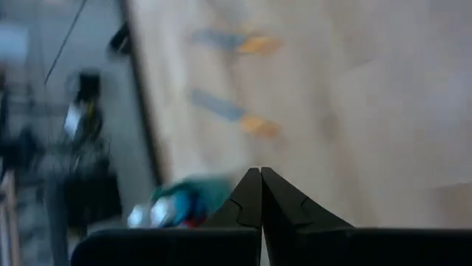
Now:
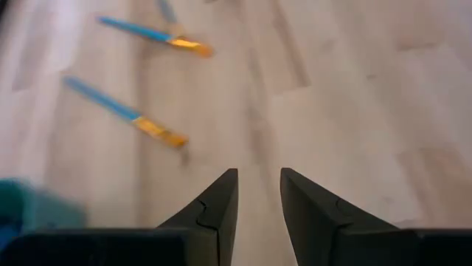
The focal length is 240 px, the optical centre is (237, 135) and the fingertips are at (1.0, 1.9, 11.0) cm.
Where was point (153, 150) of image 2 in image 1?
[255, 138]
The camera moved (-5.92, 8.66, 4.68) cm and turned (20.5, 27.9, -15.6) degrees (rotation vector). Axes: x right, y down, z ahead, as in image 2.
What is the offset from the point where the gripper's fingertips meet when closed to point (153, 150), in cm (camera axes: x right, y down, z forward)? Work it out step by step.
In image 1: (255, 138)
Lens distortion: small
Without the rotation = (255, 138) rotated by (-20.5, -27.9, 15.6) degrees = (113, 221)
Shift in y = 221 - 150 = 71 px
Pixels from centre = 221 - 135 = 86 px
Depth = (focal length × move down - pixels from centre × move ahead) / shift = (240 × 8.66 - 86 × 4.68) / 71 = (2078.4 - 402.48) / 71 = 1675.92 / 71 = 23.6 cm
Right of the camera = (x - centre x) × depth / focal length = (153 - 237) × 23.6 / 240 = -8.3 cm
Down from the camera = (y - centre y) × depth / focal length = (150 - 135) × 23.6 / 240 = 1.5 cm
Offset = (right, down, depth) - fingertips = (-8.3, 1.5, 23.6) - (1.0, 1.9, 11.0) = (-9.3, -0.4, 12.6) cm
Between the fingers? no
